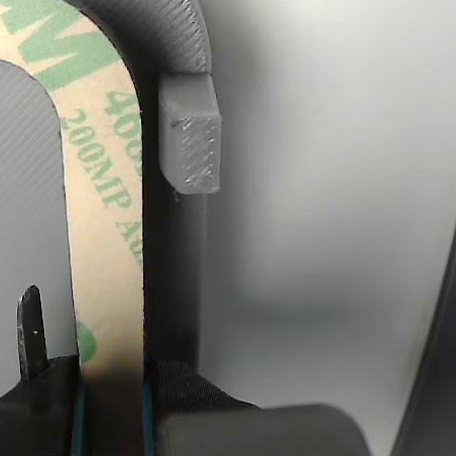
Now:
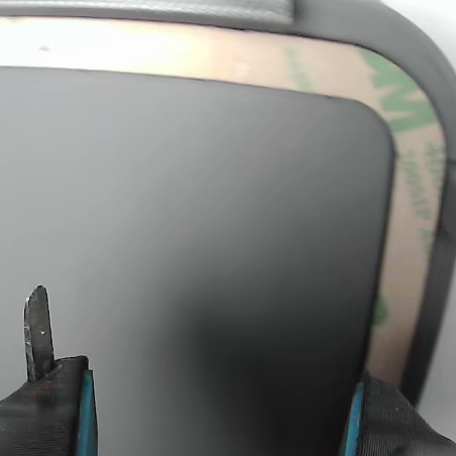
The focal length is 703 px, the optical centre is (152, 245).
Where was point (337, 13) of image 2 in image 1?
out of view
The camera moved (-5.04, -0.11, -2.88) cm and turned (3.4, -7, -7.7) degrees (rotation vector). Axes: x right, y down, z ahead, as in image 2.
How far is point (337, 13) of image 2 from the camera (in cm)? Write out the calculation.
Match in image 1: out of view, so can't triangulate
Depth: about 12.7 cm
